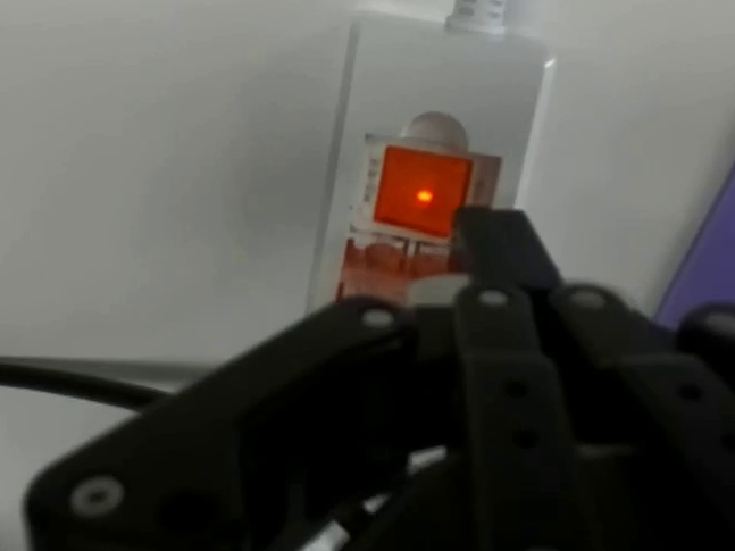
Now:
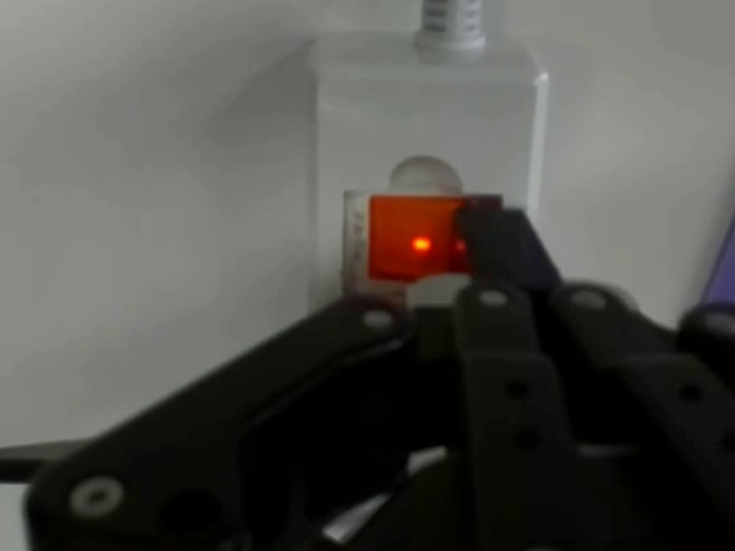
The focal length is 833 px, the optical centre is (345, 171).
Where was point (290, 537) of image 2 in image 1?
on the gripper
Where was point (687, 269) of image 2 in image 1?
[652, 275]
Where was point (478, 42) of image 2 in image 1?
[500, 30]
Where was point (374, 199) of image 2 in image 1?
[389, 149]
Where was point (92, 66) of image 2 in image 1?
[155, 8]
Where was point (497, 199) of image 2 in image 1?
[496, 161]
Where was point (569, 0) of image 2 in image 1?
[580, 17]
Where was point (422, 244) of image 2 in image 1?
[425, 196]
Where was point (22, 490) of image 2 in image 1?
[6, 398]
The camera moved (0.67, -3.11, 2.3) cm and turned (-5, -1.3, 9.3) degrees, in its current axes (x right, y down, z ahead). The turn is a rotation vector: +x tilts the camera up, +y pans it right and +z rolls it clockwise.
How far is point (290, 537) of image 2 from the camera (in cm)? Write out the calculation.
Same point in image 1: it moves with the camera, so can't triangulate
Estimated depth ≈ 10.6 cm
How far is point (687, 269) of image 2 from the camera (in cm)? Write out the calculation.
Same point in image 1: (652, 275)
Lens distortion: small
With the camera's turn undone = (652, 275) rotated by (5, 1.3, -9.3) degrees = (679, 150)
Shift in y = 150 - 269 = -119 px
Pixels from centre = 150 - 171 = -21 px
Depth = (focal length × move down - pixels from centre × move ahead) / shift = (833 × (-3.11) - (-21) × 2.3) / (-119) = (-2590.63 - (-48.3)) / (-119) = -2542.33 / (-119) = 21.4 cm
